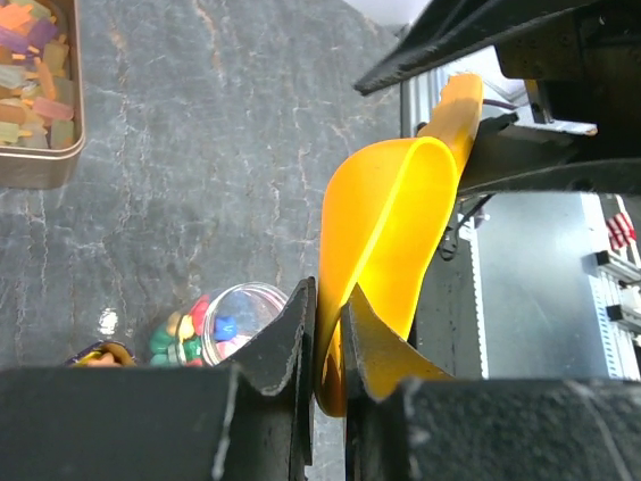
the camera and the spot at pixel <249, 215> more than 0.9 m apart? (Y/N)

N

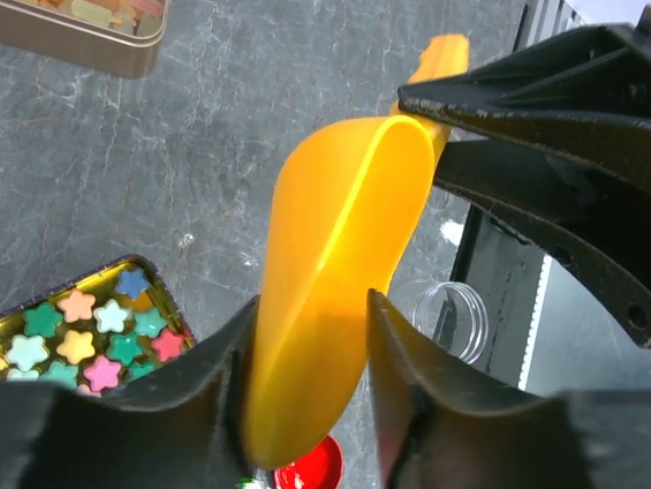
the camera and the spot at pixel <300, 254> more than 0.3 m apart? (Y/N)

N

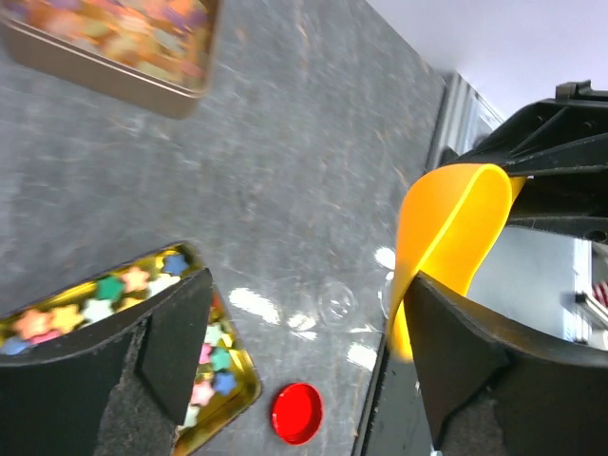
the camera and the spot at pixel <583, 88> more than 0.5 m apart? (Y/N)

N

